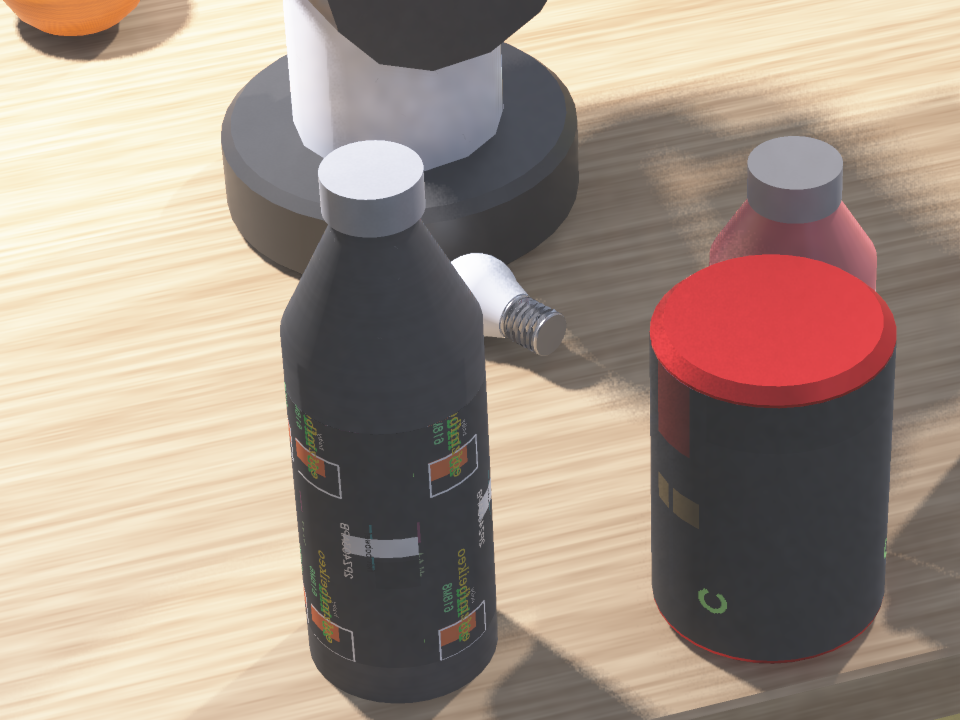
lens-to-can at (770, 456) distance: 97.7 centimetres
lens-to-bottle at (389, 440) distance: 96.2 centimetres
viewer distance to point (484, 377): 98.0 centimetres
